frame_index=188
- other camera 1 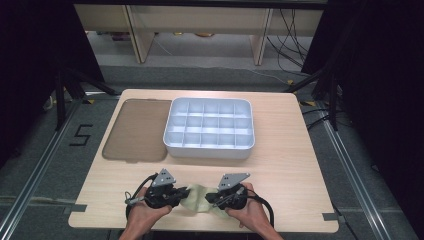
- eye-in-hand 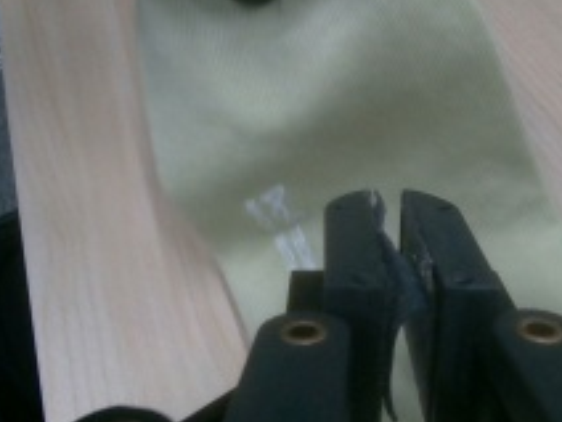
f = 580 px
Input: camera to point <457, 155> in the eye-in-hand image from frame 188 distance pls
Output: roughly 0.140 m
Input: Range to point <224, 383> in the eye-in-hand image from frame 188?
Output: roughly 0.136 m
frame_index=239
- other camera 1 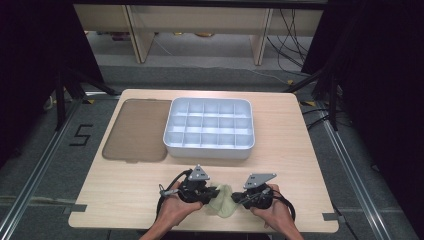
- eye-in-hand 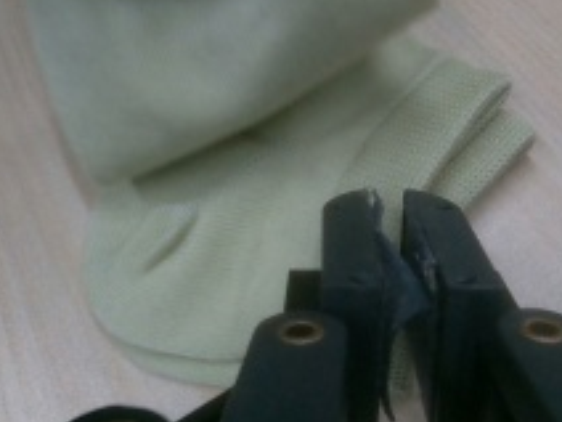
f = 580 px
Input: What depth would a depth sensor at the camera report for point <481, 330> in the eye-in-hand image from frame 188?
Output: roughly 0.067 m
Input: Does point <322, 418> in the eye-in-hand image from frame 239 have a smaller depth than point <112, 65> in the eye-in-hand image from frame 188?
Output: yes
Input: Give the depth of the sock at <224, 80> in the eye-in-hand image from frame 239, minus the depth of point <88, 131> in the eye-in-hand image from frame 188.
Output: -0.064 m
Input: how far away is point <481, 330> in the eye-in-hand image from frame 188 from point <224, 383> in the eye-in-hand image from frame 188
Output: roughly 0.082 m
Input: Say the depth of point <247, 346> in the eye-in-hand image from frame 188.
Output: roughly 0.139 m
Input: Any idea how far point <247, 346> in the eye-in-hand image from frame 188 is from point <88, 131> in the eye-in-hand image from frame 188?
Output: roughly 0.090 m
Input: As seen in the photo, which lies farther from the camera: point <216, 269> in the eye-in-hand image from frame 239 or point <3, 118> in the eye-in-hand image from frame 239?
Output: point <3, 118> in the eye-in-hand image from frame 239
